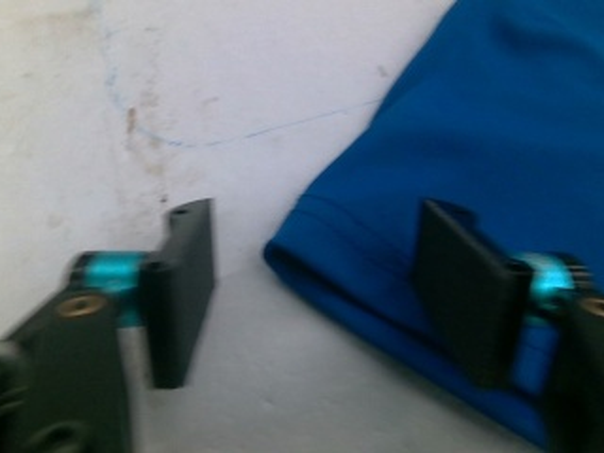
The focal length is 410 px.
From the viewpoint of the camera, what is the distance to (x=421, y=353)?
0.332 feet

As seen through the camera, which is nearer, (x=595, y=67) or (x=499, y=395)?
(x=499, y=395)

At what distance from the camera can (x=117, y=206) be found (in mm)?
117

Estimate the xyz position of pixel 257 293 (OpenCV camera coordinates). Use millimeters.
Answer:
(-12, 18, 107)

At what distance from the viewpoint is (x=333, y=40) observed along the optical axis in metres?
0.154

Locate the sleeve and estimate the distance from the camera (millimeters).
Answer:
[370,284], 107 millimeters

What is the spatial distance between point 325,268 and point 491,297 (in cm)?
4.2

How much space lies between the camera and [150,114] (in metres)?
0.133

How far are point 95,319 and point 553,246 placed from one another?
11.5 centimetres

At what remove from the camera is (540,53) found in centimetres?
14.5

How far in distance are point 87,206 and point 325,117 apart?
3.11 inches

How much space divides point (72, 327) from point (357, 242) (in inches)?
2.86

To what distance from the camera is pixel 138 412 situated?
0.303ft

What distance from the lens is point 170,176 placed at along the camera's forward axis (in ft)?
0.402

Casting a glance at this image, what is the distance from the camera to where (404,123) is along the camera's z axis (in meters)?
0.130

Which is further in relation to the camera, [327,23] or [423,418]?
[327,23]

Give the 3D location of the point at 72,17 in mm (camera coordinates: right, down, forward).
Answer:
(-90, -82, 154)

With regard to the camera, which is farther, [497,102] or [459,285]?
[497,102]
